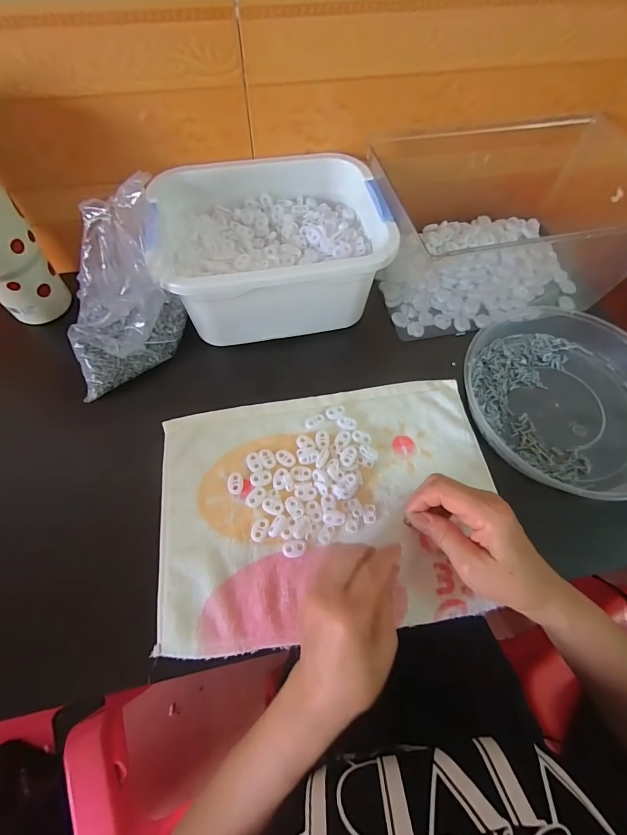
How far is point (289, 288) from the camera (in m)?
0.38
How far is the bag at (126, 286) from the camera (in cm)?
38.5
